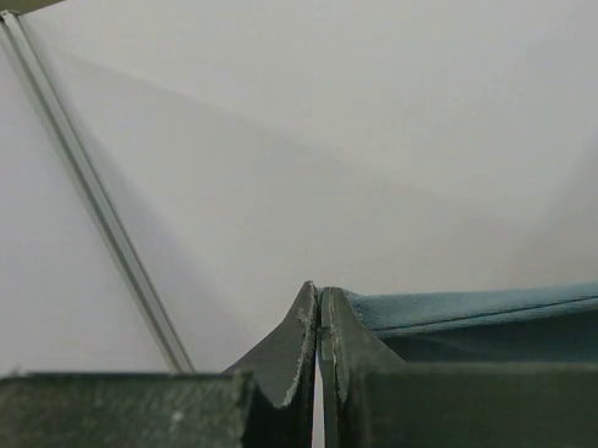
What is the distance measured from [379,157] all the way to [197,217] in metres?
0.30

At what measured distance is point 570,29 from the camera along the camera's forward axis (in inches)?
26.94

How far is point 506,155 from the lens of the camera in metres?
0.74

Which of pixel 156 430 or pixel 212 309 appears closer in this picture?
pixel 156 430

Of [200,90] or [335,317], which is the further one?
[200,90]

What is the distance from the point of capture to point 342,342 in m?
0.10

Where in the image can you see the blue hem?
(552, 308)

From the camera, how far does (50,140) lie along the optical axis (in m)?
0.73

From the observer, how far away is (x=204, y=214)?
2.493ft

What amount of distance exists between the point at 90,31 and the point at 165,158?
197mm

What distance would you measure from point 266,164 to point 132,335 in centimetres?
32.6

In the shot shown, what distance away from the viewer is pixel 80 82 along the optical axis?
2.313 feet

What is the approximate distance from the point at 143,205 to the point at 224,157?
0.15 meters

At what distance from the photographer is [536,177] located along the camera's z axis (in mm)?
745

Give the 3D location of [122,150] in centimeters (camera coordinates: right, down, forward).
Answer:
(-26.0, -10.9, 73.0)

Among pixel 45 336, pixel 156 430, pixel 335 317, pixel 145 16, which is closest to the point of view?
pixel 156 430

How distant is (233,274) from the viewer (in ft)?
2.58

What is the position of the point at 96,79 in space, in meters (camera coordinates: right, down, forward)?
(-0.287, -0.205, 0.705)
